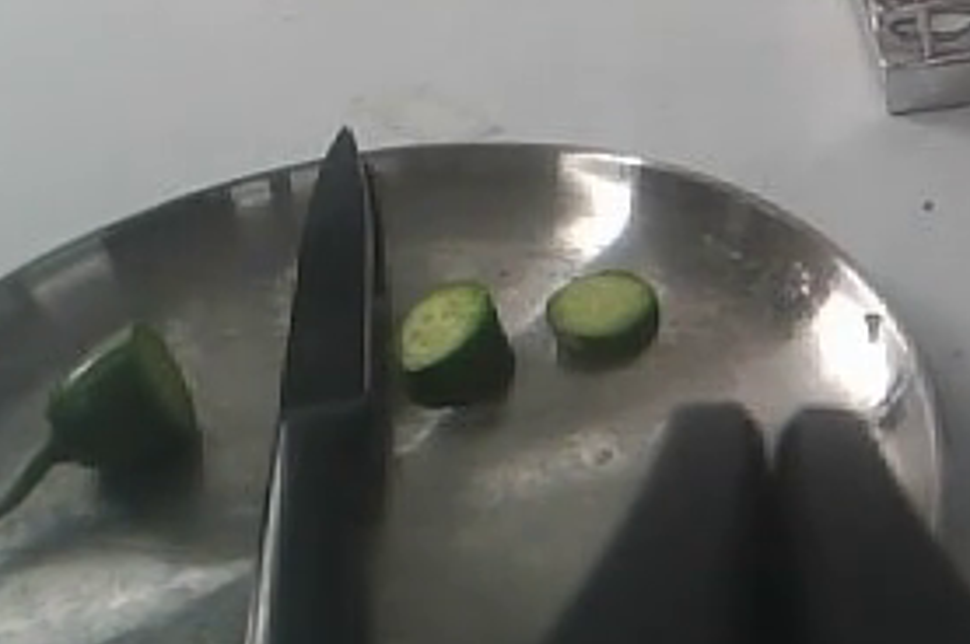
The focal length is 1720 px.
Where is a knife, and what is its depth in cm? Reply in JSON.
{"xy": [313, 502], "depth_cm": 35.3}
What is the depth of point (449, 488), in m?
0.390
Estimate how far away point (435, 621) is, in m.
0.359
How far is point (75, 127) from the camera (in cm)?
55.0
